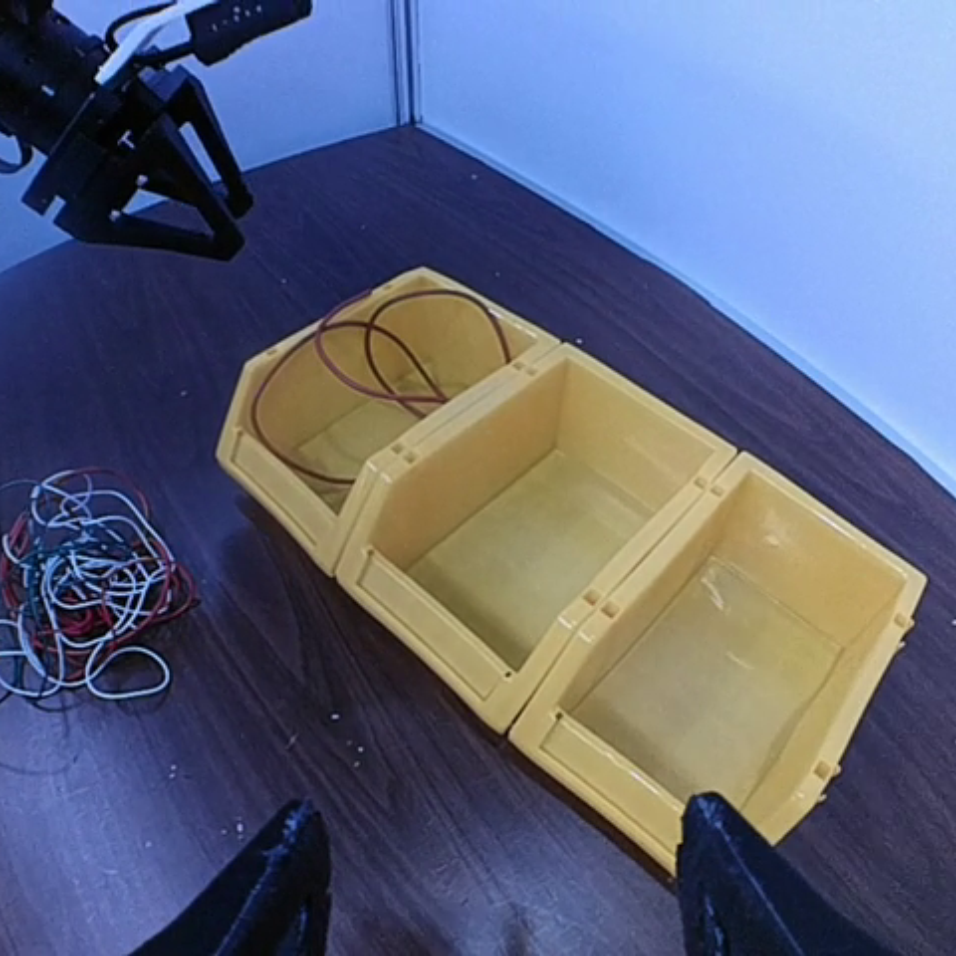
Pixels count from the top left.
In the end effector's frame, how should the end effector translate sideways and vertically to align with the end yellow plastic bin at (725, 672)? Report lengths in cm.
Right: 12.1cm; down: 14.5cm
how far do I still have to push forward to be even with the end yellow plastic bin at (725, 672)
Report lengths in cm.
20.3cm
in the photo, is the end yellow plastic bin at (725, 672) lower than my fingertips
No
